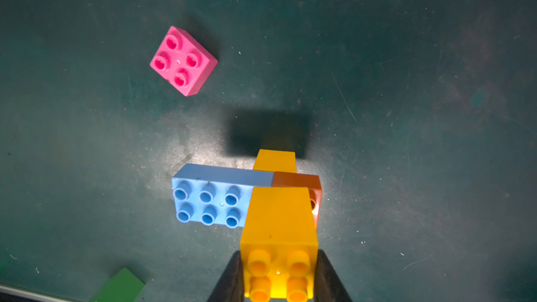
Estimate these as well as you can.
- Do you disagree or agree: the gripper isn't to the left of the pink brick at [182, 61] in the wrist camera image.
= agree
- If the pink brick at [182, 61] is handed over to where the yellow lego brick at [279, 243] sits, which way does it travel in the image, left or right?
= right
